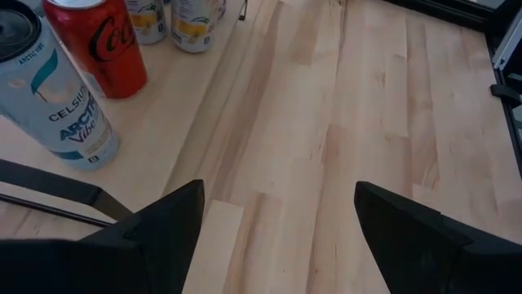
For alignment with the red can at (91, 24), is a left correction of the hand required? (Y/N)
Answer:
Y.
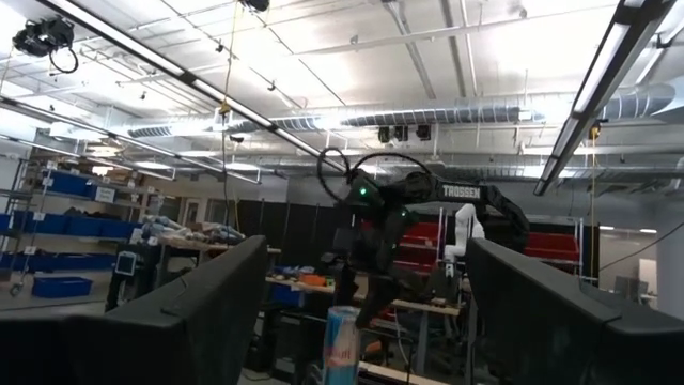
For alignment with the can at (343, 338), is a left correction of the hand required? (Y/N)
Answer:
Y.
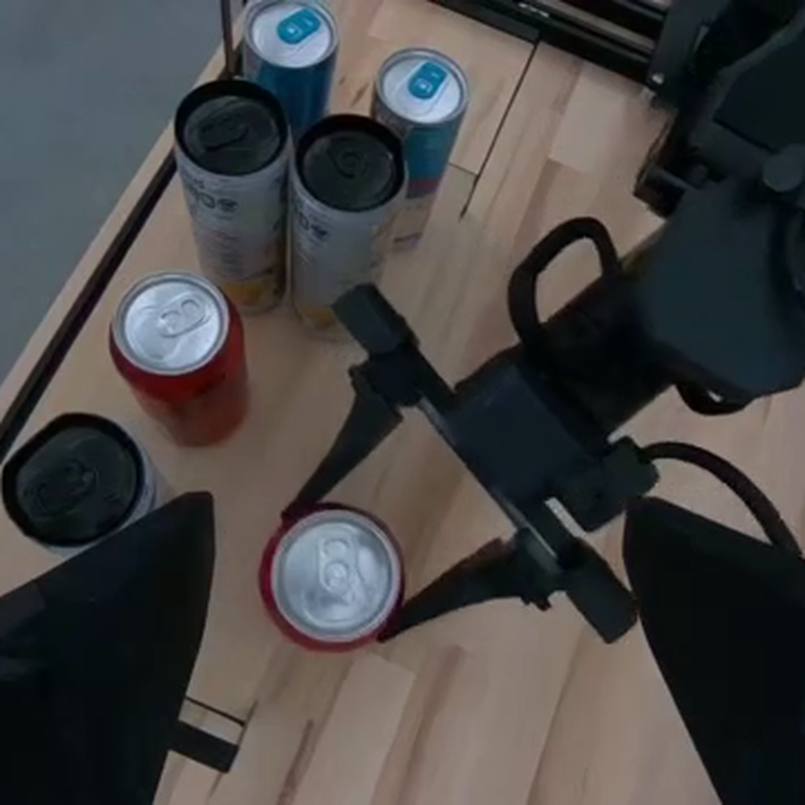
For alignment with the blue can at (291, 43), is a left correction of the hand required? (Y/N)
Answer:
Y.
